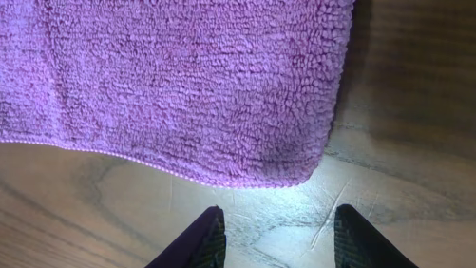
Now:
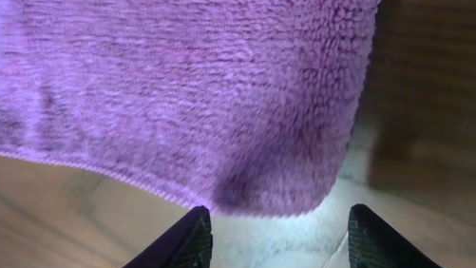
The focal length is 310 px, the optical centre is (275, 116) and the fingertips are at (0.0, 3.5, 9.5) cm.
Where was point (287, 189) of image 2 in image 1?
[280, 160]
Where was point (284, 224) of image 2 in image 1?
[277, 201]
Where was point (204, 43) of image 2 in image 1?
[209, 38]
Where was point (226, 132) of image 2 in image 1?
[228, 114]
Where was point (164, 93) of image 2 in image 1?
[173, 84]
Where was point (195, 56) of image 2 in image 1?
[200, 50]
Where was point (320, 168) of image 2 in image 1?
[308, 141]
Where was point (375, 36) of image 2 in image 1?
[352, 29]
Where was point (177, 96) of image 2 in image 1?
[184, 86]
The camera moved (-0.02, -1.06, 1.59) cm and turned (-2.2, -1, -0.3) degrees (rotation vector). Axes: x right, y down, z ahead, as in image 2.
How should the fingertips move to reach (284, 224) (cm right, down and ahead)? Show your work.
Same point in image 1: (277, 201)
Lens distortion: small
With the camera's turn undone = (277, 201) rotated by (2.2, 1, 0.3) degrees = (282, 188)
Parallax in y = 188 - 224 = -36 px
Pixels from centre = 188 - 116 = 72 px
Depth = (focal length * move down - pixels from centre * move ahead) / parallax = (310 * (-1.06) - 72 * 1.59) / (-36) = (-328.6 - 114.48) / (-36) = -443.08 / (-36) = 12.3 cm
Right of the camera = (x - centre x) * depth / focal length = (284 - 275) * 12.3 / 310 = 0.4 cm
Down from the camera = (y - centre y) * depth / focal length = (224 - 116) * 12.3 / 310 = 4.3 cm
From the fingertips = (right, down, depth) - fingertips = (0.4, 4.3, 12.3) - (0.0, 3.5, 9.5) = (0.4, 0.8, 2.8) cm
Is that point where the fingertips would close? no
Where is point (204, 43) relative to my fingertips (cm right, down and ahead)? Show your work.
Same point in image 1: (209, 38)
Lens distortion: small
With the camera's turn undone = (209, 38) rotated by (2.2, 1, 0.3) degrees = (214, 25)
Parallax in y = 25 - 43 = -18 px
Pixels from centre = 25 - 116 = -91 px
Depth = (focal length * move down - pixels from centre * move ahead) / parallax = (310 * (-1.06) - (-91) * 1.59) / (-18) = (-328.6 - (-144.69)) / (-18) = -183.91 / (-18) = 10.2 cm
Right of the camera = (x - centre x) * depth / focal length = (204 - 275) * 10.2 / 310 = -2.3 cm
Down from the camera = (y - centre y) * depth / focal length = (43 - 116) * 10.2 / 310 = -2.4 cm
From the fingertips = (right, down, depth) - fingertips = (-2.3, -2.4, 10.2) - (0.0, 3.5, 9.5) = (-2.3, -5.9, 0.7) cm
Is that point where the fingertips would close? no
